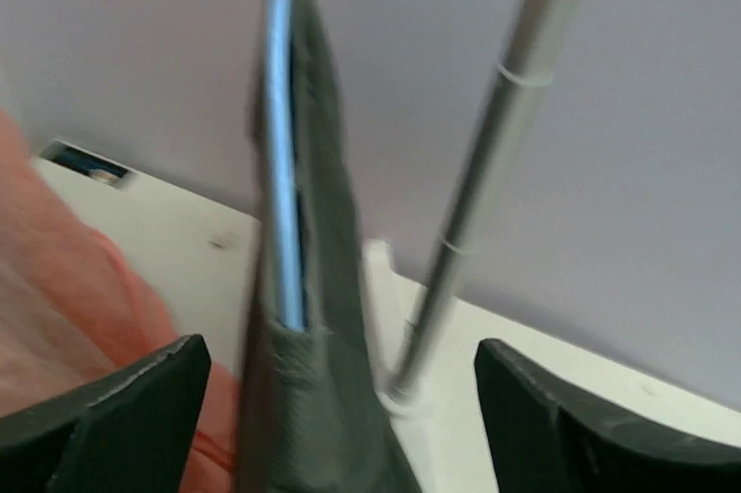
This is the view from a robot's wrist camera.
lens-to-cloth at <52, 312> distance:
0.31m
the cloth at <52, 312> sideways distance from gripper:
0.18m left
